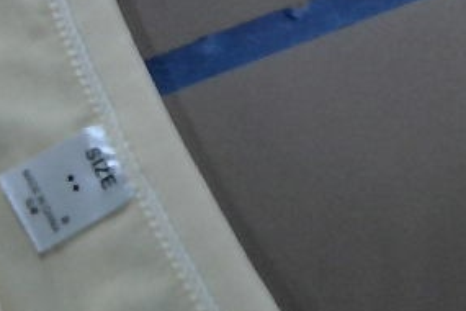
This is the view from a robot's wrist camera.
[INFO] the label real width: 2.7 cm
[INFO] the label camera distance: 17.8 cm
